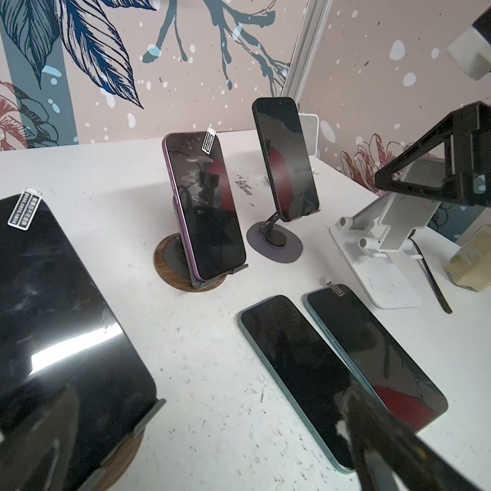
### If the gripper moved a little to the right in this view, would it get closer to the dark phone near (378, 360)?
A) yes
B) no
A)

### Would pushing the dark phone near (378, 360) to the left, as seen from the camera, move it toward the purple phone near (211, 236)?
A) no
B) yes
B)

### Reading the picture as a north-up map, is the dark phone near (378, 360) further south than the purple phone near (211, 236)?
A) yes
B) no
A)

